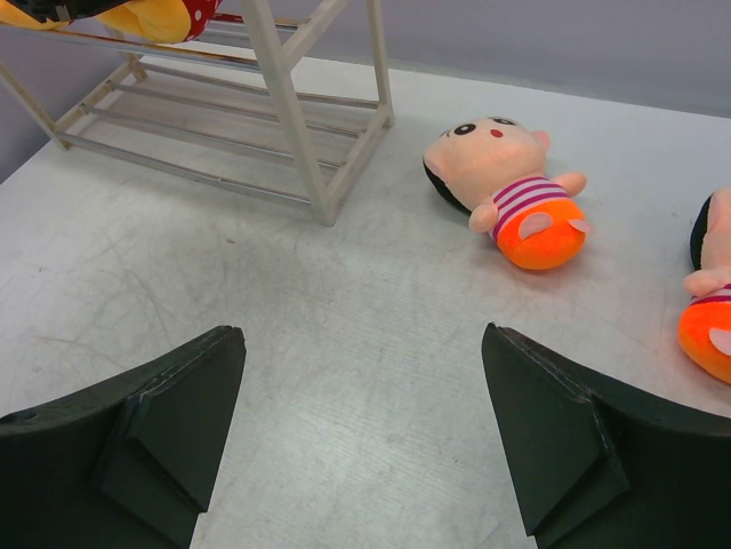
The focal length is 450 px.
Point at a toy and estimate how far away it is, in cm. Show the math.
Pixel: (486, 165)
Edge pixels: (460, 126), (574, 255)
Apparent span = sqrt((574 - 460)^2 + (255 - 126)^2) = 172 px
True span: about 16.1 cm
Depth = focal length * true span / apparent span = 450 * 16.1 / 172 = 42.1 cm
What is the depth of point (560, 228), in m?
0.378
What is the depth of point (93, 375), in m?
0.436
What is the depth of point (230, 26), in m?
0.408
